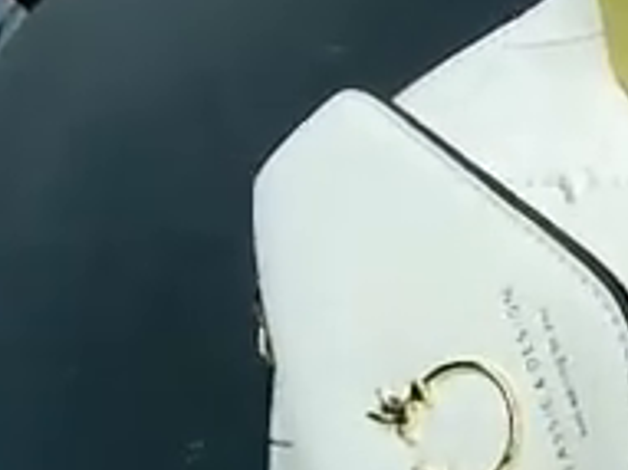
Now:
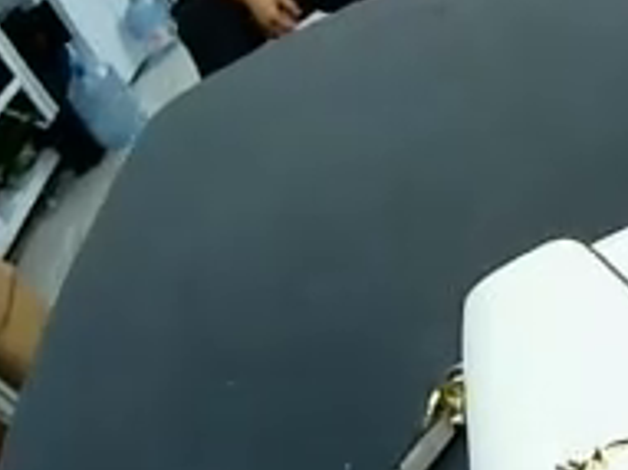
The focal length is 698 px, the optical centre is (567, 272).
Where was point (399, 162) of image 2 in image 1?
[197, 49]
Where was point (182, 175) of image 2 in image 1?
[6, 138]
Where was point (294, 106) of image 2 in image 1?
[96, 24]
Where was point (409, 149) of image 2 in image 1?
[205, 31]
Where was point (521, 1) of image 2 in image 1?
out of view
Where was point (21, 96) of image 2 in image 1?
out of view
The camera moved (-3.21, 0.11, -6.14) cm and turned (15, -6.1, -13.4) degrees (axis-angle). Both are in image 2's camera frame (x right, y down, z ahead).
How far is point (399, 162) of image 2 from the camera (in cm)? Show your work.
Match in image 1: (197, 49)
Lens distortion: too large to triangulate
Depth by eye ≈ 41.9 cm
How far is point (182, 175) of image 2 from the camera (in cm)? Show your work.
Match in image 1: (6, 138)
Lens distortion: too large to triangulate
Depth by eye ≈ 52.7 cm
